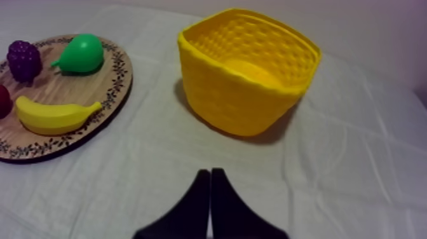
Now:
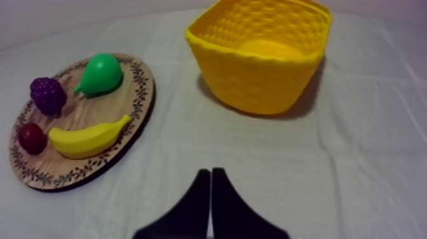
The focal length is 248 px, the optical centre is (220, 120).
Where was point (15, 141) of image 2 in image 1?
out of view
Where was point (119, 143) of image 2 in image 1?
[85, 128]
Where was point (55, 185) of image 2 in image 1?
[10, 156]
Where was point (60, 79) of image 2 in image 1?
[40, 48]
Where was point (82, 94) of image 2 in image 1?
[58, 69]
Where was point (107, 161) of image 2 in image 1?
[68, 144]
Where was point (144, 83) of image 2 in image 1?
[122, 75]
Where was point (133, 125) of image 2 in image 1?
[103, 114]
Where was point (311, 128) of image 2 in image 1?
[276, 157]
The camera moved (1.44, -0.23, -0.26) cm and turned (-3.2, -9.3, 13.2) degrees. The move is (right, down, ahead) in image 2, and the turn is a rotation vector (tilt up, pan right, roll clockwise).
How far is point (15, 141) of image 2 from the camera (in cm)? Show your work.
In image 1: out of view, so can't triangulate
Depth by eye ≈ 33.8 cm
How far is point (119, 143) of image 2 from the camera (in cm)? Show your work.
In image 1: (85, 128)
Lens distortion: too large to triangulate
Depth by eye ≈ 31.5 cm
